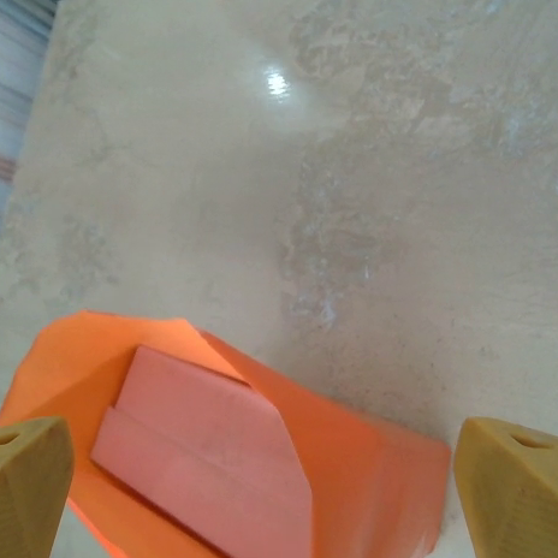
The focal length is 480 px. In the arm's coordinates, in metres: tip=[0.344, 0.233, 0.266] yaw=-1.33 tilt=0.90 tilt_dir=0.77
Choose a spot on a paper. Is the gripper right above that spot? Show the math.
Paper: pixel (360, 488)
Where the gripper would land: (478, 413)
Error right in the picture ≈ -0.013 m
Error up in the picture ≈ -0.021 m
Picture right, in the arm's axes = (cos(yaw), sin(yaw)) = (cos(-1.33), sin(-1.33)) = (0.238, -0.971)
Picture up, in the arm's axes = (-sin(yaw), cos(yaw)) = (0.971, 0.238)
Move = error right * picture right + error up * picture up = -0.013 * (0.238, -0.971) + (-0.021) * (0.971, 0.238) = (-0.023, 0.008) m
Target = tip + move = (0.344, 0.233) + (-0.023, 0.008) = (0.321, 0.241) m
Distance to move = sqrt((-0.023)^2 + 0.008^2) = 0.024 m
Lined up (within 0.02 m)? 0.024 >= 0.02, so no
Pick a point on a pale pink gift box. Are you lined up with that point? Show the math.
Pale pink gift box: pixel (203, 446)
Where the gripper would land: (478, 413)
Error right in the picture ≈ -0.098 m
Error up in the picture ≈ -0.013 m
Picture right, in the arm's axes = (cos(yaw), sin(yaw)) = (cos(-1.33), sin(-1.33)) = (0.238, -0.971)
Picture up, in the arm's axes = (-sin(yaw), cos(yaw)) = (0.971, 0.238)
Move = error right * picture right + error up * picture up = -0.098 * (0.238, -0.971) + (-0.013) * (0.971, 0.238) = (-0.036, 0.092) m
Target = tip + move = (0.344, 0.233) + (-0.036, 0.092) = (0.308, 0.325) m
Distance to move = sqrt((-0.036)^2 + 0.092^2) = 0.099 m
Lined up (within 0.02 m)? 0.099 >= 0.02, so no
